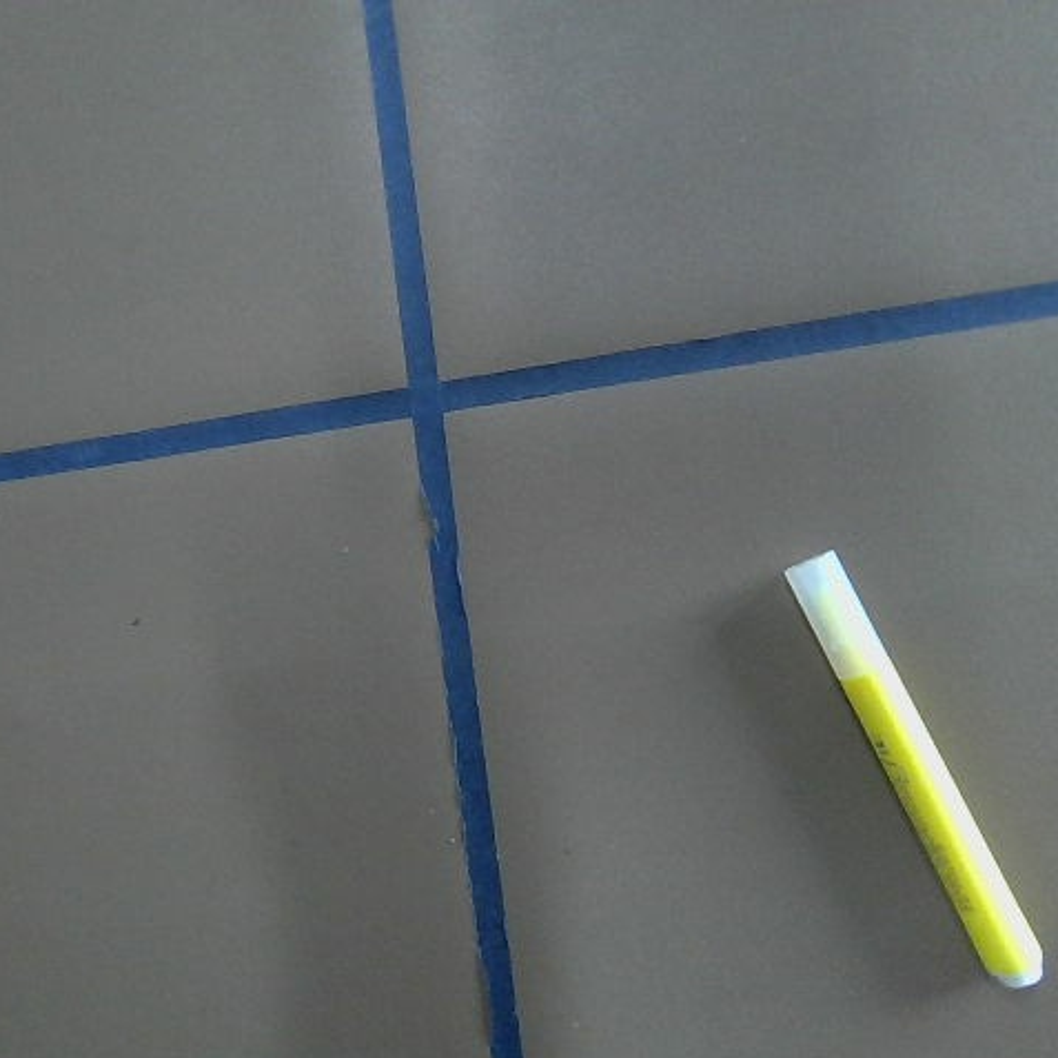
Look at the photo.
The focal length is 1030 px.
The yellow pen has a depth from the camera of 29.4 centimetres.
The longest measurement of the yellow pen is around 13.3 centimetres.
The physical width of the yellow pen comes out to 1.6 centimetres.
